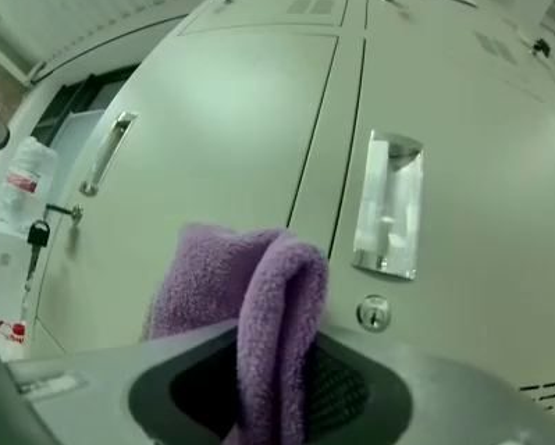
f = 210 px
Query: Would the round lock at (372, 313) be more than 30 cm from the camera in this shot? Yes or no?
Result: no
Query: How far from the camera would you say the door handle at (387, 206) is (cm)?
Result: 13.5 cm
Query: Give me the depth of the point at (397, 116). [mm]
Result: 153 mm
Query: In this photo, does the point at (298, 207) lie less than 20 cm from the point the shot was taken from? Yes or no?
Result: yes
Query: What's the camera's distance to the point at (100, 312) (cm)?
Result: 14.4 cm
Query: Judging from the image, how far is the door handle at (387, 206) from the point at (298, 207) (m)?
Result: 0.062 m
